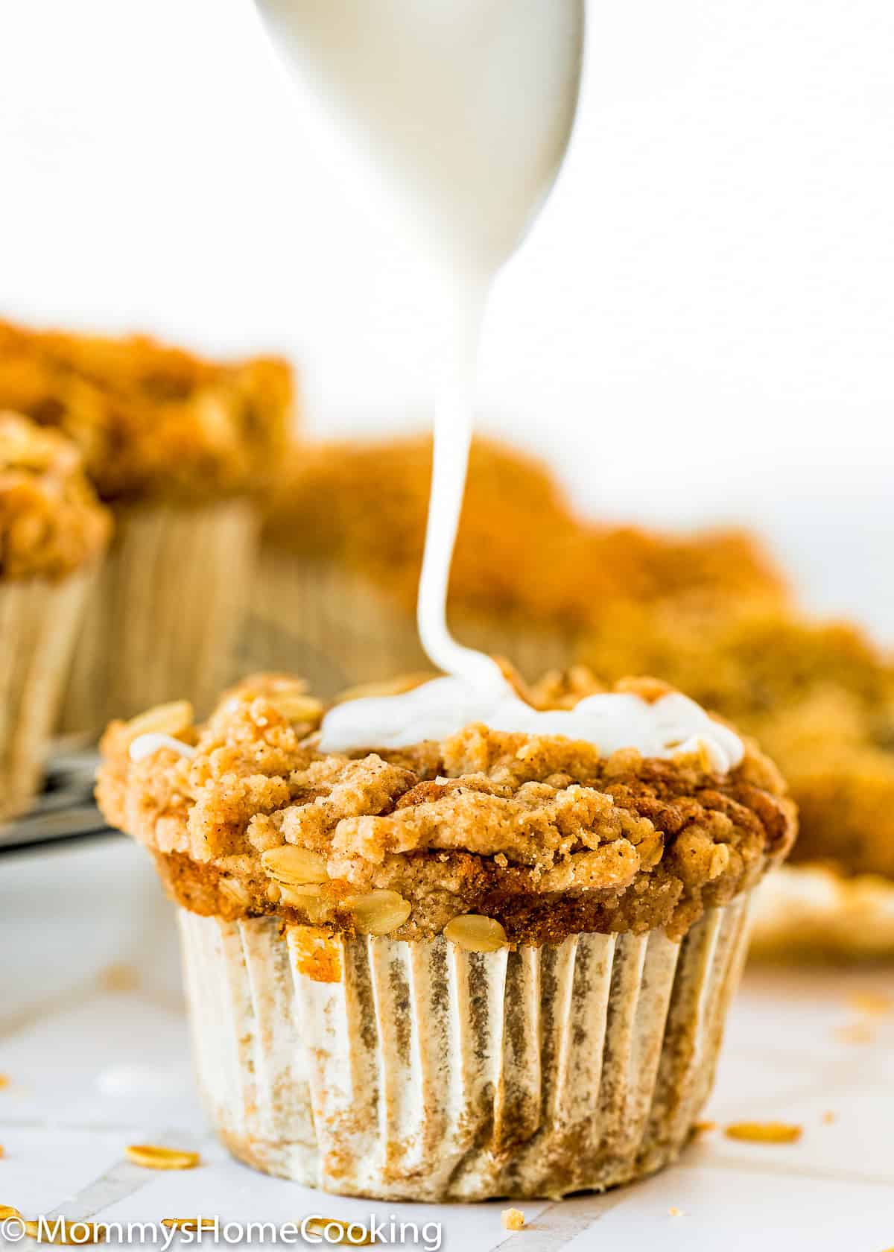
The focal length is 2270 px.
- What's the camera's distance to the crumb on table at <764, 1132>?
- About 27 cm.
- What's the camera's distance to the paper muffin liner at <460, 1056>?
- About 24 cm.
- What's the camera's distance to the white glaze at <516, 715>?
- About 26 cm.
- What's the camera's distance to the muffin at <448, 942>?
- About 24 cm.
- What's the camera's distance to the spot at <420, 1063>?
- About 25 cm.
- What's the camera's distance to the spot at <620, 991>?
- About 25 cm.
